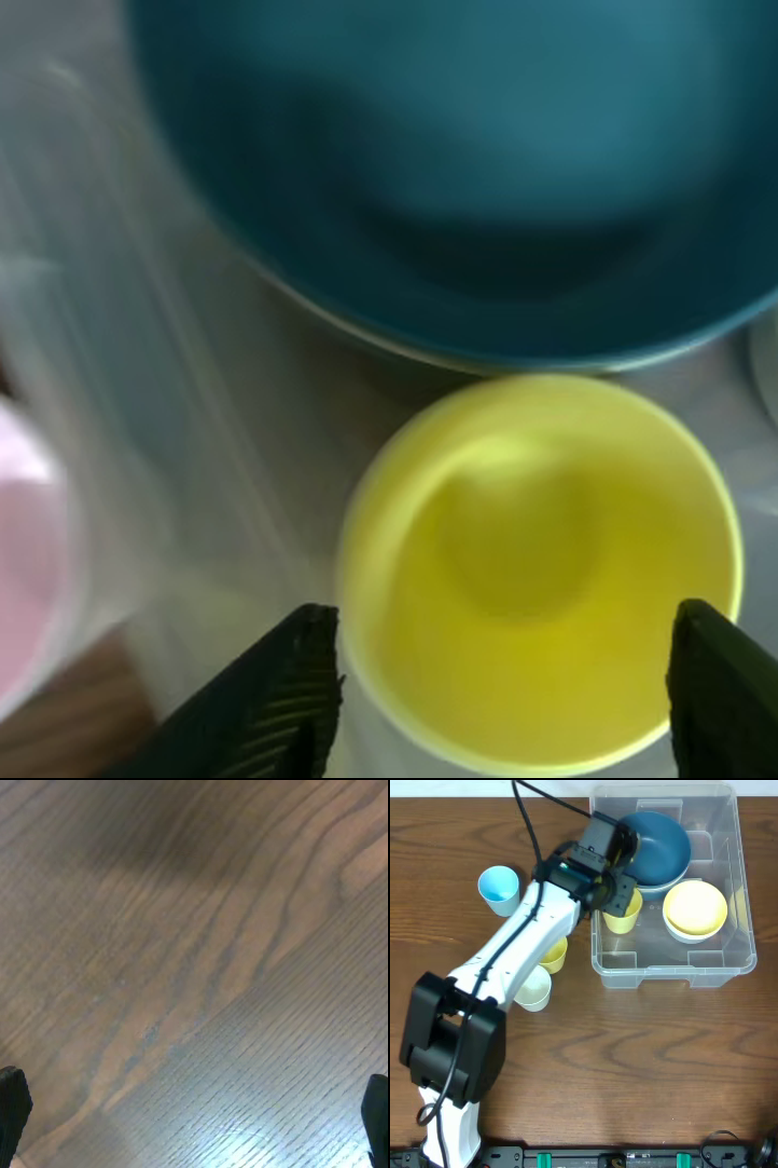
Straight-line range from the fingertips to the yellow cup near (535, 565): 10.3 centimeters.
